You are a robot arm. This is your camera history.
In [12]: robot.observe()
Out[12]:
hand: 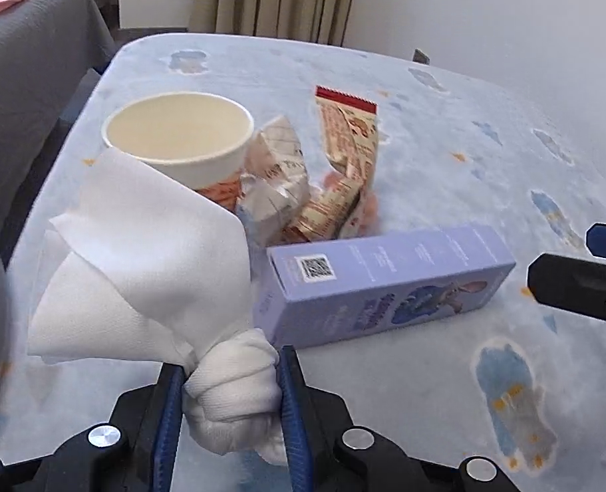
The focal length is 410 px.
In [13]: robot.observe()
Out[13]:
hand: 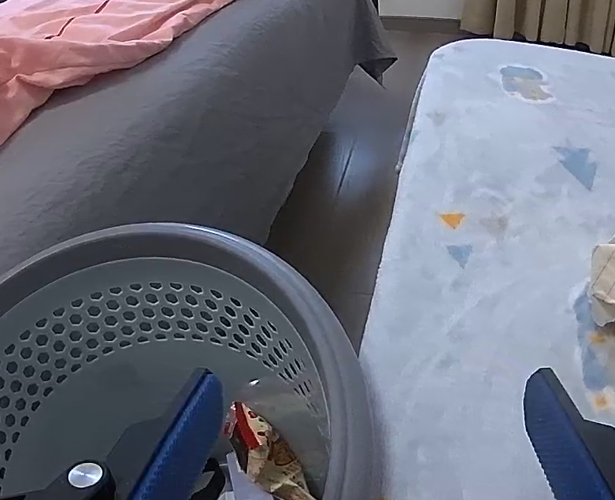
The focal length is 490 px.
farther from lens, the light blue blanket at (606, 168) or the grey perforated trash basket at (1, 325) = the light blue blanket
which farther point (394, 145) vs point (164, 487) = point (394, 145)
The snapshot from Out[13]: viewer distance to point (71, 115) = 15.8 inches
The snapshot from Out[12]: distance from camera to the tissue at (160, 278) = 3.4 inches
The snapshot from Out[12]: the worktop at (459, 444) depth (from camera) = 7.2 inches
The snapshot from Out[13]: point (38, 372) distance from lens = 11.4 inches
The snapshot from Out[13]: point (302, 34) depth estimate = 28.3 inches
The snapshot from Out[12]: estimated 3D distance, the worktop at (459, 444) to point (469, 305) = 3.5 inches
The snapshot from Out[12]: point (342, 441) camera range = 3.0 inches
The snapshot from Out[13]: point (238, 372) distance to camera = 12.6 inches
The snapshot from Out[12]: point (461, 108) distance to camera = 20.3 inches
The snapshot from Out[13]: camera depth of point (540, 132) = 13.6 inches
